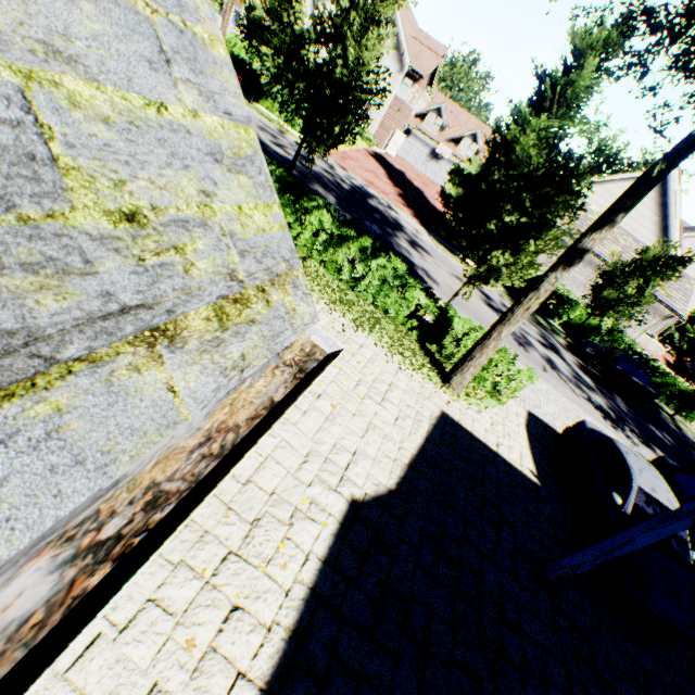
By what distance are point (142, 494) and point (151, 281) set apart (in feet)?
2.08

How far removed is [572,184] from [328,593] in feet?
38.7

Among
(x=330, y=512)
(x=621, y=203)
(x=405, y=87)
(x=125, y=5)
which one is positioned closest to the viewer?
(x=125, y=5)

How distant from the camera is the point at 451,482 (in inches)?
271

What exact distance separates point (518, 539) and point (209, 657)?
5804 mm

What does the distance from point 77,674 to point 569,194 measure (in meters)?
13.5

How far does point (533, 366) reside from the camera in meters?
15.0

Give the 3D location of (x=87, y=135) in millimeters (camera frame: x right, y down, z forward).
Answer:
(-684, -558, 914)

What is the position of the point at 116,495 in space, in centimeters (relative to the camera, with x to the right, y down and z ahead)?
(-66, 43, 100)

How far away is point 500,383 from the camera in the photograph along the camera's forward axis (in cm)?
1122

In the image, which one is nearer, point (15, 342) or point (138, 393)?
point (15, 342)

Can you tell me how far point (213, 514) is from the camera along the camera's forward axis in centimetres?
421

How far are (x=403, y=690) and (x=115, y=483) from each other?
4.74m

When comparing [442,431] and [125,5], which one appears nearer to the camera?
[125,5]

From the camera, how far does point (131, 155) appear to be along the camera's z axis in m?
1.02

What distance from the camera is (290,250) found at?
170cm

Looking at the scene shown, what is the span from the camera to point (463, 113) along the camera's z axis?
140ft

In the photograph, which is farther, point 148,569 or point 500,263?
point 500,263

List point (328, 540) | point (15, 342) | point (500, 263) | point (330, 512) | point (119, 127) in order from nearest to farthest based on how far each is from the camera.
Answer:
1. point (15, 342)
2. point (119, 127)
3. point (328, 540)
4. point (330, 512)
5. point (500, 263)

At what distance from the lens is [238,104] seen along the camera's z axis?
1502 mm

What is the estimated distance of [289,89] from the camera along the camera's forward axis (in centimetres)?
1116

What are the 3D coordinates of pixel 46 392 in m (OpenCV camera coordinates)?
(-0.65, 0.10, 0.75)

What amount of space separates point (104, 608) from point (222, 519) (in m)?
3.91
